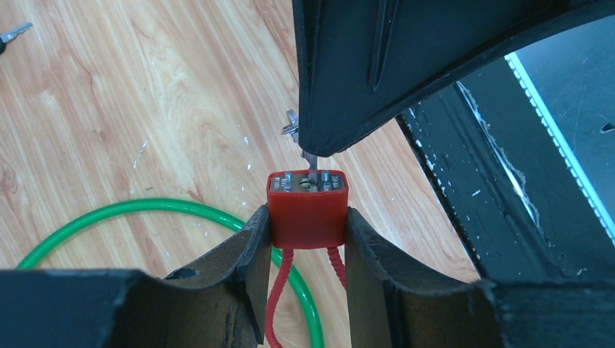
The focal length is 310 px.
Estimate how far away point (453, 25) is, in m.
0.078
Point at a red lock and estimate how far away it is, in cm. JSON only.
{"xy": [308, 206], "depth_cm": 12.5}
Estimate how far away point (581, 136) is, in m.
0.298
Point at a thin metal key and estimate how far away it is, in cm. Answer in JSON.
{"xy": [26, 25], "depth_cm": 31.2}
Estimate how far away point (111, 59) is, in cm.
30.9
